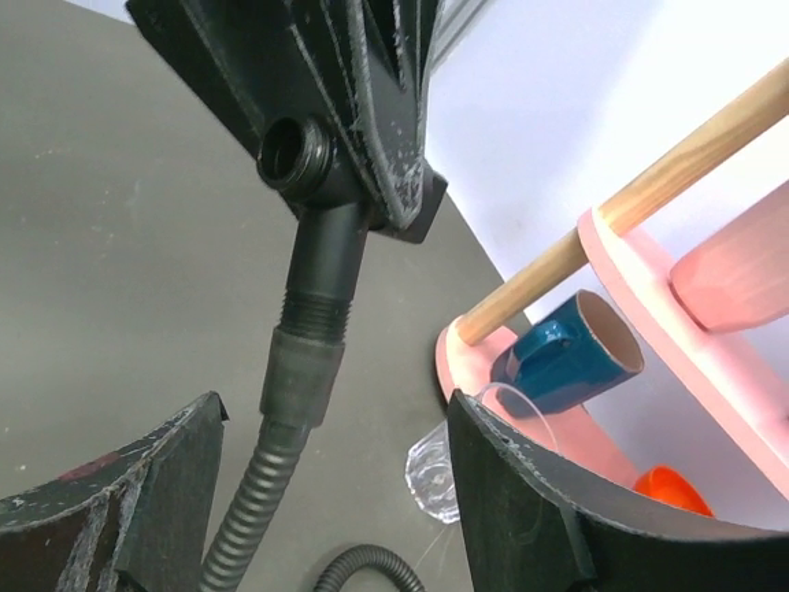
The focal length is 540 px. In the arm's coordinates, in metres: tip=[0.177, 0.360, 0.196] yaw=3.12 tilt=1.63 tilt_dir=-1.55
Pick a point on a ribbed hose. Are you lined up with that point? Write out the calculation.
Ribbed hose: pixel (248, 517)
Going straight down, the gripper lands at: (321, 419)
Offset right in the image: about -0.007 m
Offset up in the image: about -0.021 m
Image right, in the arm's axes = (cos(yaw), sin(yaw)) = (cos(3.12), sin(3.12)) = (-1.000, 0.022)
Image up, in the arm's axes = (-sin(yaw), cos(yaw)) = (-0.022, -1.000)
Move = offset right * image right + offset up * image up = -0.007 * (-1.000, 0.022) + (-0.021) * (-0.022, -1.000) = (0.007, 0.021) m
Target = tip + move = (0.177, 0.360) + (0.007, 0.021) = (0.184, 0.381) m
Length of the move = sqrt(0.007^2 + 0.021^2) = 0.022 m
Lined up (within 0.02 m)? 0.022 >= 0.02, so no
